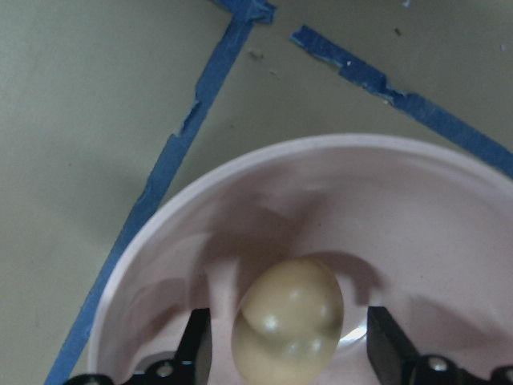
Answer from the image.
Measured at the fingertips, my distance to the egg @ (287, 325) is 2cm.
